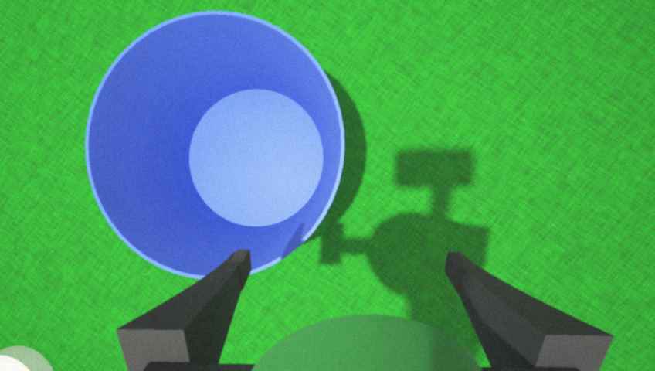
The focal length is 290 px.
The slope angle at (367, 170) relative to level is 0°.
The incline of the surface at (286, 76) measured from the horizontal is 77°.
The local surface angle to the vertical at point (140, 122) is 12°.
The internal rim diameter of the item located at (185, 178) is 7.0 inches.
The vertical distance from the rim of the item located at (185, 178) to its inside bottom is 3.6 inches.
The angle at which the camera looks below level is 86°.
